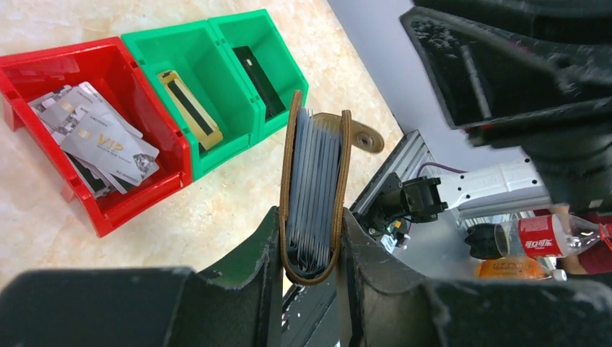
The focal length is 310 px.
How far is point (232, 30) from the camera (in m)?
0.472
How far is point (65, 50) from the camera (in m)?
0.302
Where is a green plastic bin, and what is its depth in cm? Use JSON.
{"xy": [181, 47], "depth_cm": 43.0}
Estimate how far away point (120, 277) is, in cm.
3.3
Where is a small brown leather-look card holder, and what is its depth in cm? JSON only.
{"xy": [324, 134], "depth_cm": 12.8}
